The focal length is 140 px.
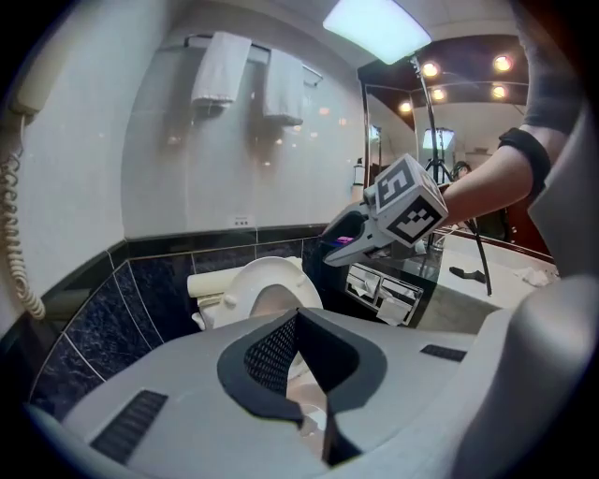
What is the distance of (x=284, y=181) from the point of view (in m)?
0.545

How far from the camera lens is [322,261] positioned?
2.473ft

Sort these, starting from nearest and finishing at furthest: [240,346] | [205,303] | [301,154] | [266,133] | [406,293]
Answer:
[240,346] → [205,303] → [406,293] → [266,133] → [301,154]

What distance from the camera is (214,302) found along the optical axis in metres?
0.380

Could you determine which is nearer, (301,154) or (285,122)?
(285,122)

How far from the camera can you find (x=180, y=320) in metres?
0.417

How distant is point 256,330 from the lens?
0.243 feet

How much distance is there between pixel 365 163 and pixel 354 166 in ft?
0.467

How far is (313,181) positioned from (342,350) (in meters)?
0.645

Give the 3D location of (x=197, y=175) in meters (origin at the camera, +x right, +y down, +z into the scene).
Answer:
(-0.309, -0.197, 0.372)

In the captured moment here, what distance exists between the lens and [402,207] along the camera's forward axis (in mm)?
121

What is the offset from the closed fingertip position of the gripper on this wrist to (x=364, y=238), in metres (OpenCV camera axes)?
(0.092, -0.053, 0.086)

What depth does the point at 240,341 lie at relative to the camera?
0.062 meters

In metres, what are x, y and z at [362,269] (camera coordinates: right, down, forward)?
(0.276, 0.133, 0.552)

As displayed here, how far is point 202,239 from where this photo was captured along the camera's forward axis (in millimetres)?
424

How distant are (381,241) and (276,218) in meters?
0.446

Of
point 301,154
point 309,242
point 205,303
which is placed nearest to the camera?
point 205,303

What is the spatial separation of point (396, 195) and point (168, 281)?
633 millimetres

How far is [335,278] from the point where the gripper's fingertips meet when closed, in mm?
623

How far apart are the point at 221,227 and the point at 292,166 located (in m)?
0.365

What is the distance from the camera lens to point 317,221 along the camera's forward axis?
0.691 m

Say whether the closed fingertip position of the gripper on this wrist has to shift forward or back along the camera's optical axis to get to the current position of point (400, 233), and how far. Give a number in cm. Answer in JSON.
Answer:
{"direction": "forward", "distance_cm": 3.1}

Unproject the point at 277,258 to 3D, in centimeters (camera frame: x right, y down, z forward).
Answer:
(-5.3, 5.7, 38.8)

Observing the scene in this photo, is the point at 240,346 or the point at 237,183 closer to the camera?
the point at 240,346

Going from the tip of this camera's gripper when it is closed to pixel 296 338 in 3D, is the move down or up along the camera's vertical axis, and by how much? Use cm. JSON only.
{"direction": "down", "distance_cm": 2.4}

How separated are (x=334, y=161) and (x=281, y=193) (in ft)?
1.166

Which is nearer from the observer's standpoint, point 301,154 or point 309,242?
point 301,154
